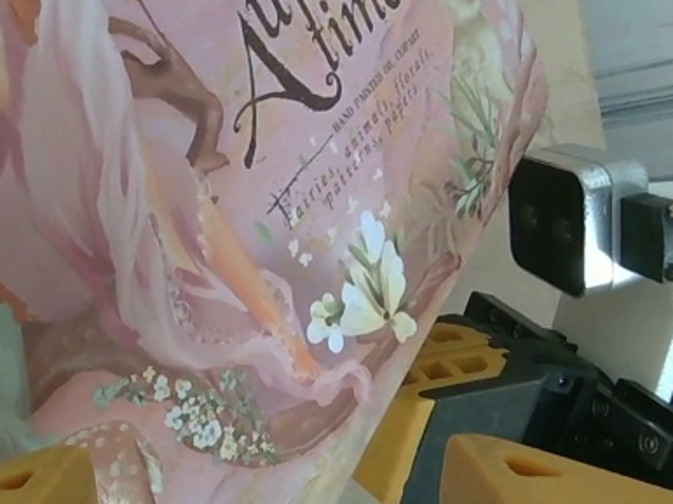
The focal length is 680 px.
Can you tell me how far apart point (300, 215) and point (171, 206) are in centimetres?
3.3

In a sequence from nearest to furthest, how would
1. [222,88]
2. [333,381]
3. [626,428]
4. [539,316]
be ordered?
[222,88]
[333,381]
[626,428]
[539,316]

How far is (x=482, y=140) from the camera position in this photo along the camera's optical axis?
0.651 ft

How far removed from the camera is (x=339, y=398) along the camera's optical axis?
0.486 feet

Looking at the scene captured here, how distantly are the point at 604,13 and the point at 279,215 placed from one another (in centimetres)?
54.3

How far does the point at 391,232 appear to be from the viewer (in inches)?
6.52

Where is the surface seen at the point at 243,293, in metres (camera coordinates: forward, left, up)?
(0.129, 0.018, -0.008)

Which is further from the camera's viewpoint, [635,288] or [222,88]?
[635,288]

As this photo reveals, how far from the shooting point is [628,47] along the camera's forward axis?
0.586 metres

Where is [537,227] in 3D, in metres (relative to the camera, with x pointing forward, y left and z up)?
(0.233, -0.066, 0.008)

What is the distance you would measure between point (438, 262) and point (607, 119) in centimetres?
49.3

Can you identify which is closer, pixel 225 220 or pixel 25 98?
pixel 25 98

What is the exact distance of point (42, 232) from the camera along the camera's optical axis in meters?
0.099

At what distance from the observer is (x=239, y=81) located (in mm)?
130

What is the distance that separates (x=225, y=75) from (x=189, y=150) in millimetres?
17

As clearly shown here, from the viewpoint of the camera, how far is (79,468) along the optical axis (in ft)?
0.279

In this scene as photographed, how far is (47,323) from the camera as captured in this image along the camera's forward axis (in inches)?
3.91

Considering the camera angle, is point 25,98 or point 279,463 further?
point 279,463

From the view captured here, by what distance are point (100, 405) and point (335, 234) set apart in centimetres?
6.5

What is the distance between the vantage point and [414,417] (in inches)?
7.68

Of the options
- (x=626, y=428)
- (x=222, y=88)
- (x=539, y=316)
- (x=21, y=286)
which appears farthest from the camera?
(x=539, y=316)

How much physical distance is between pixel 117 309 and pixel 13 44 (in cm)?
4.4

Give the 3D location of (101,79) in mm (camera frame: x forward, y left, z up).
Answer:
(107, 39, 28)
